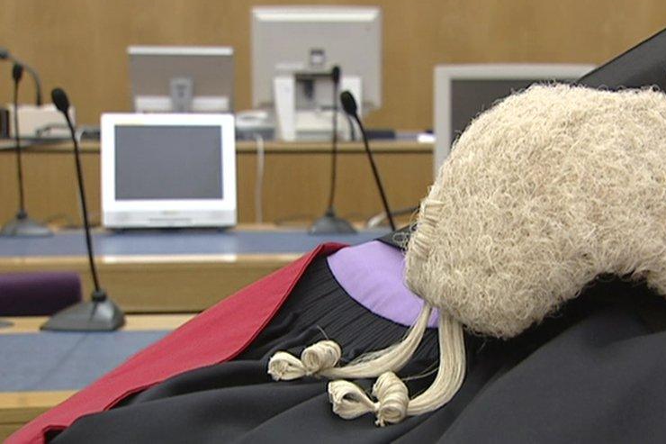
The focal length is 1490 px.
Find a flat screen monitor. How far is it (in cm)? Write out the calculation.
Position in the image: (483, 93)
Opposite edges: (433, 116), (593, 66)
Apparent span = sqrt((593 - 433)^2 + (116 - 66)^2) = 168 px
Physical span: about 33.0 cm
Distance = focal length * physical span / apparent span = 1490 * 33.0 / 168 = 292.7 cm
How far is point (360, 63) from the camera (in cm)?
389.4
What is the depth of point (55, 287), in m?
2.627
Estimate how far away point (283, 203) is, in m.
3.726
